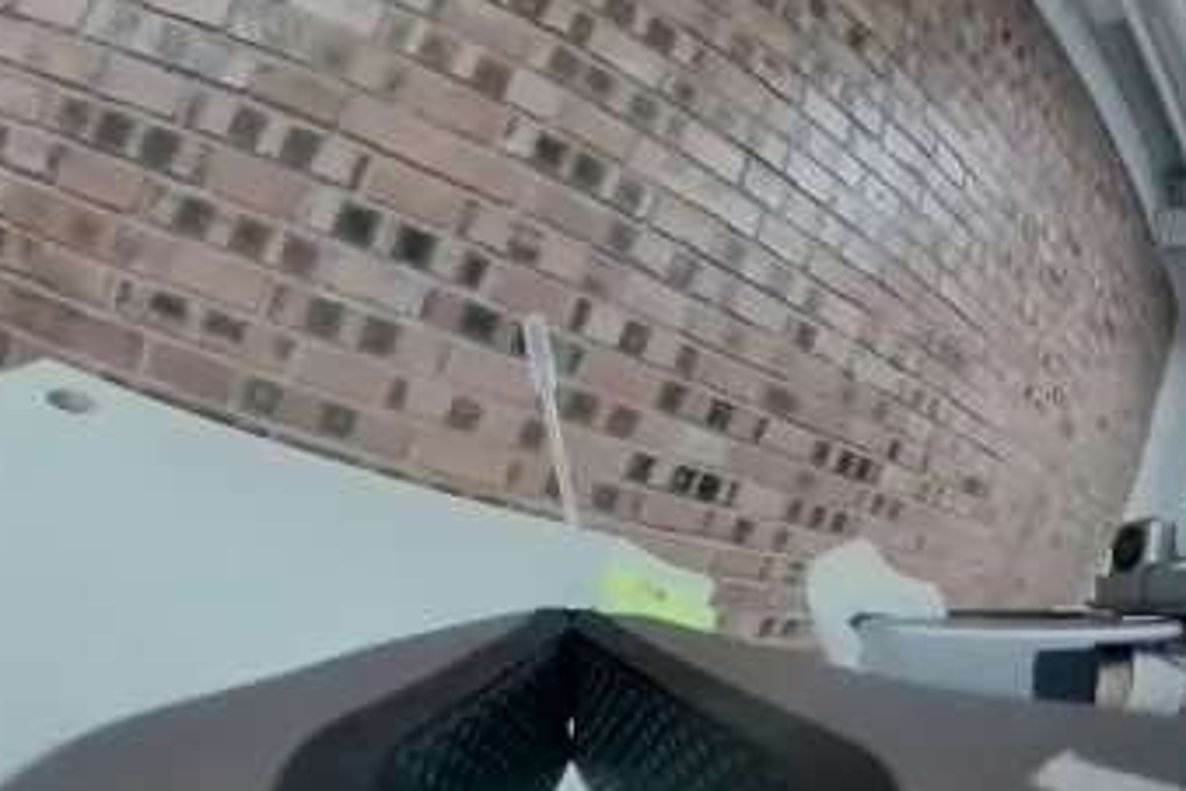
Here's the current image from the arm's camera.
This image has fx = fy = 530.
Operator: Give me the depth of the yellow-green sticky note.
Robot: about 50.0 centimeters
